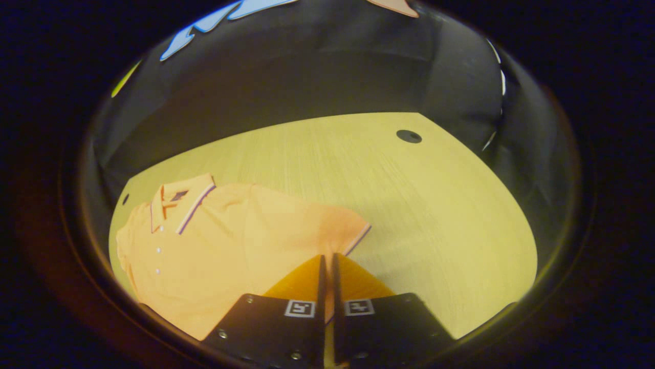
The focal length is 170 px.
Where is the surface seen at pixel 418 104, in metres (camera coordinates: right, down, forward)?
(0.245, -0.260, 0.339)

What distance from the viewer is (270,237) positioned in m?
0.158

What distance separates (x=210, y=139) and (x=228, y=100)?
128 mm

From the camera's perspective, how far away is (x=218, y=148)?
0.290m

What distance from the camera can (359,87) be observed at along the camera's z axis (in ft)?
0.957

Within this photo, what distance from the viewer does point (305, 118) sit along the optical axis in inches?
13.42

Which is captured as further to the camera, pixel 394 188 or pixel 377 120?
pixel 377 120

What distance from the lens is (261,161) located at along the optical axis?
24.2 centimetres

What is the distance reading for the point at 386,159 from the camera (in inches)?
8.93

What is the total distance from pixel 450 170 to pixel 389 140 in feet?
0.396

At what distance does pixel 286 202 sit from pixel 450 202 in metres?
0.205

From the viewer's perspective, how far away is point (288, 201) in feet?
0.611

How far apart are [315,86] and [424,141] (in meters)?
0.251

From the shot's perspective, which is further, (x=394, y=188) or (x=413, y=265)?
(x=394, y=188)

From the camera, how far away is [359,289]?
0.084 m

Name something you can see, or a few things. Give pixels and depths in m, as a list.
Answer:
- orange polo shirt [230,241]: 0.154 m
- wooden table [435,216]: 0.155 m

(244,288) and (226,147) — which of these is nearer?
(244,288)

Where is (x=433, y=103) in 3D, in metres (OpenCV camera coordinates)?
(0.283, -0.261, 0.315)
